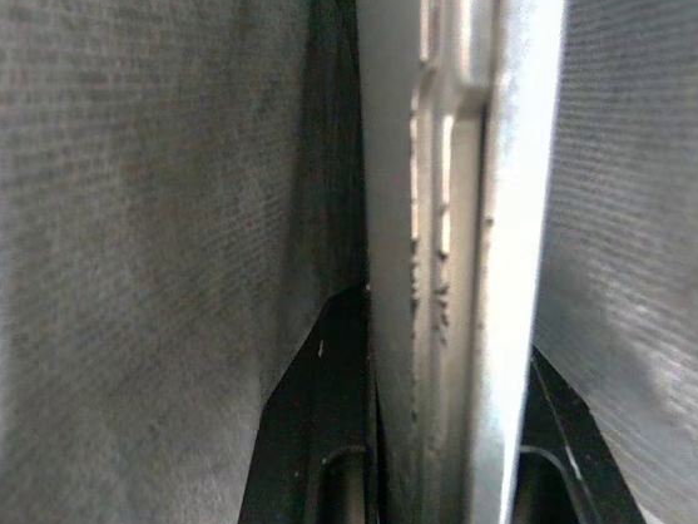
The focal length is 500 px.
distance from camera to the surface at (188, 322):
7.5 centimeters
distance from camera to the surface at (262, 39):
8.0 centimeters
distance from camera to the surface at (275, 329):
9.6 centimeters
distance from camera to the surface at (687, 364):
7.3 centimeters
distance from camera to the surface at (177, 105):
6.7 centimeters
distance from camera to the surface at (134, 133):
6.3 centimeters
